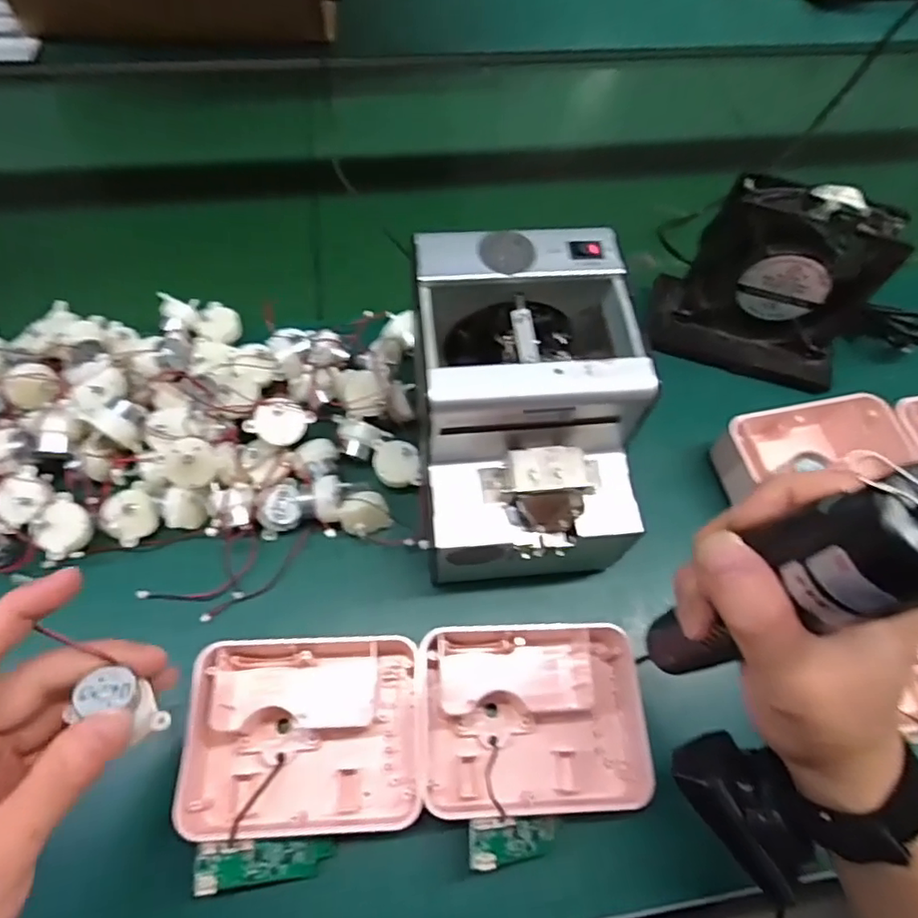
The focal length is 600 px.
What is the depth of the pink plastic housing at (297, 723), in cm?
34.5
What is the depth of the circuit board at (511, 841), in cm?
32.2
